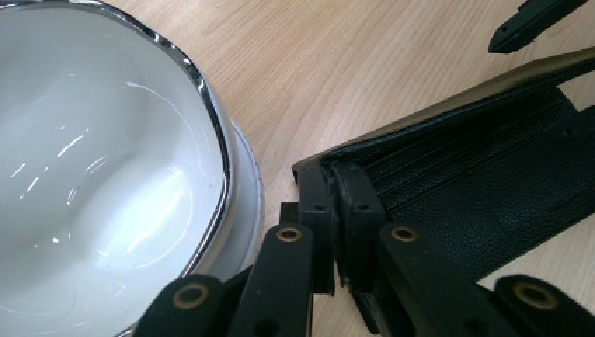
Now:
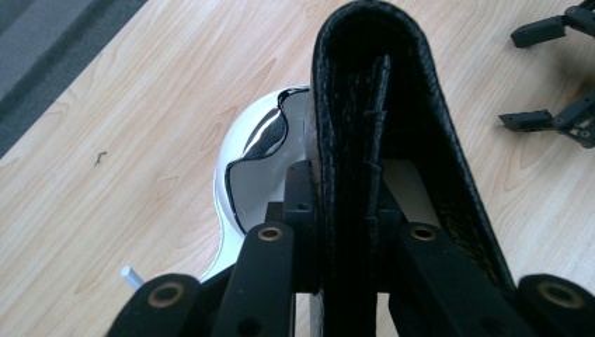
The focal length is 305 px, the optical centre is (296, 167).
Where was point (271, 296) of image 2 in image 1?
on the gripper
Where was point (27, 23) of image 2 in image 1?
out of view
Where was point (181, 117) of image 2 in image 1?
out of view
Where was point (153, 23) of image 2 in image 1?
out of view
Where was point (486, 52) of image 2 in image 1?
[414, 29]
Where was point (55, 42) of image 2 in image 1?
out of view
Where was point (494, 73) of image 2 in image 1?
[427, 54]
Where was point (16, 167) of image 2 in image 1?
out of view
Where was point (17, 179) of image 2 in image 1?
out of view
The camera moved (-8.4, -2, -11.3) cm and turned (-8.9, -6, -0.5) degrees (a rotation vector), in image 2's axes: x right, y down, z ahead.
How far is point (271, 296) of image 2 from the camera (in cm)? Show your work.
In image 1: it moves with the camera, so can't triangulate
Depth: about 5.5 cm
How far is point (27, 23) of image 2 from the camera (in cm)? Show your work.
In image 1: out of view, so can't triangulate
Depth: about 107.6 cm
